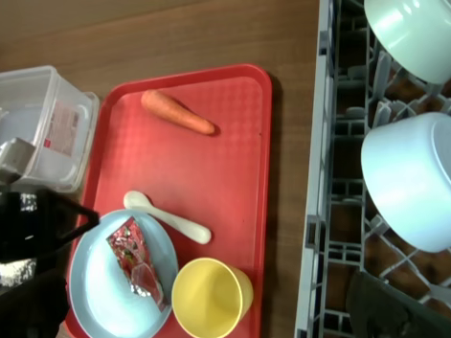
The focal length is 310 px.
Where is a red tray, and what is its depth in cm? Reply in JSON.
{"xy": [199, 172], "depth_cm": 44.1}
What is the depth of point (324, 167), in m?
0.302
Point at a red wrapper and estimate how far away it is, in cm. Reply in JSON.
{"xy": [126, 239], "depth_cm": 44.5}
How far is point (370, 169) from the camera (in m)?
0.251
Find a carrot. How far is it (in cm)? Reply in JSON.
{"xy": [158, 103], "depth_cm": 46.2}
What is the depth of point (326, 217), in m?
0.326
